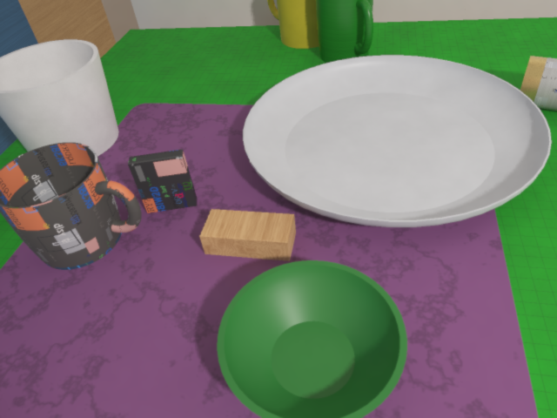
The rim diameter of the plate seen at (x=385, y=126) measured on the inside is 27 cm.
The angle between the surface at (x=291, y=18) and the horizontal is 88°.
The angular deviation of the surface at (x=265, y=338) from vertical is 48°.
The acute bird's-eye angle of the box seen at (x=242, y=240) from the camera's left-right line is 11°.
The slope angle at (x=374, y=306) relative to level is 54°.
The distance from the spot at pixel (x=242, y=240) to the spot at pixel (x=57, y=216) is 13 cm.
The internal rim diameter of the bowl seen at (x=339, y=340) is 10 cm.
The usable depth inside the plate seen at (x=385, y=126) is 3 cm.
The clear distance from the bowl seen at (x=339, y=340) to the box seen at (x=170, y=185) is 13 cm.
